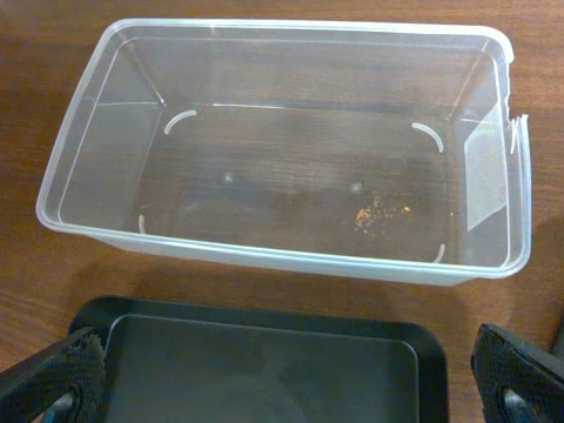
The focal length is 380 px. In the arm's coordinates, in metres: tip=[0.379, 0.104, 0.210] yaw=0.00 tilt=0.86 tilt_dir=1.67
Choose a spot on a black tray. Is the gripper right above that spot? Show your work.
Black tray: pixel (208, 364)
Where the gripper would land: (320, 365)
Offset right in the image ≈ -0.088 m
Offset up in the image ≈ 0.000 m
Image right, in the arm's axes = (cos(yaw), sin(yaw)) = (cos(0.00), sin(0.00)) = (1.000, 0.000)
Image up, in the arm's axes = (-sin(yaw), cos(yaw)) = (0.000, 1.000)
Move = offset right * image right + offset up * image up = -0.088 * (1.000, 0.000) + 0.000 * (0.000, 1.000) = (-0.088, 0.000) m
Target = tip + move = (0.379, 0.104) + (-0.088, 0.000) = (0.291, 0.104) m
Distance to move = sqrt((-0.088)^2 + 0.000^2) = 0.088 m
Lined up (within 0.02 m)? 0.088 >= 0.02, so no
